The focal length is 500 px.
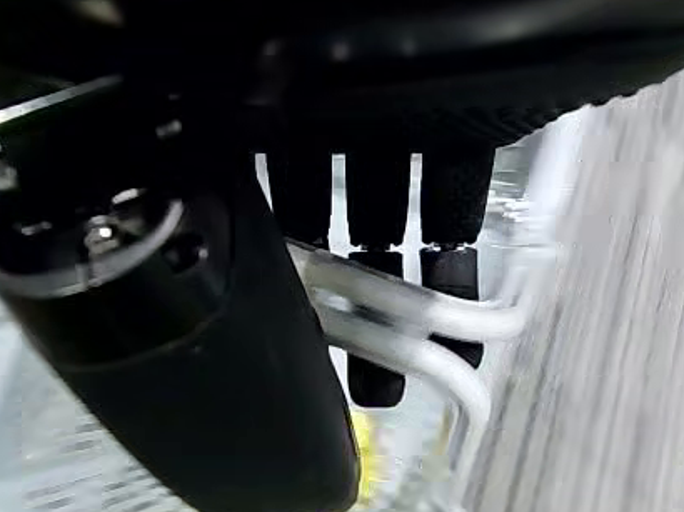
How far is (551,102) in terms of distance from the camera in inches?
2.53

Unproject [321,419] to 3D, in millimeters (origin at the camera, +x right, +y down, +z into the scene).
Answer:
(-3, 24, 71)

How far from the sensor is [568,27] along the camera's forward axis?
0.190ft

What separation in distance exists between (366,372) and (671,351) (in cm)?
72.5

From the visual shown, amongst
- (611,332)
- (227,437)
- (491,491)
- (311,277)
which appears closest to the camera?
(227,437)

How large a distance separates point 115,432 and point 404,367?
0.213 ft

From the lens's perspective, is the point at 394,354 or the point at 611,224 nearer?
the point at 394,354

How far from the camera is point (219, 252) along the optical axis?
56 mm

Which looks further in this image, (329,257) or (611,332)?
(611,332)

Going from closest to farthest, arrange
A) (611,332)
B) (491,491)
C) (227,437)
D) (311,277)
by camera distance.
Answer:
(227,437) → (311,277) → (491,491) → (611,332)

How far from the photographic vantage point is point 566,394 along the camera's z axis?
25.44 inches

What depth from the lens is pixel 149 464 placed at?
0.200ft

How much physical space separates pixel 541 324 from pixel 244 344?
0.70 metres

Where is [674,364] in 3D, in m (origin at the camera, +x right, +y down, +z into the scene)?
(0.450, 0.147, 0.670)

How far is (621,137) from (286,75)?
92.4 cm

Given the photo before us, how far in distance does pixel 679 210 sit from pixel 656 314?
0.18 m

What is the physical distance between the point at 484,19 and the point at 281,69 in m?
0.02

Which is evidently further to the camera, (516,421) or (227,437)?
(516,421)

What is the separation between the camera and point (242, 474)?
0.07 metres

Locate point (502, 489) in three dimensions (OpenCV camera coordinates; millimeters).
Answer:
(196, 284, 588)

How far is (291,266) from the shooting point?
67mm

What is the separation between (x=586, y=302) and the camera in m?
0.71

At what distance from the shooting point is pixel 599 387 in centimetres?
65.2
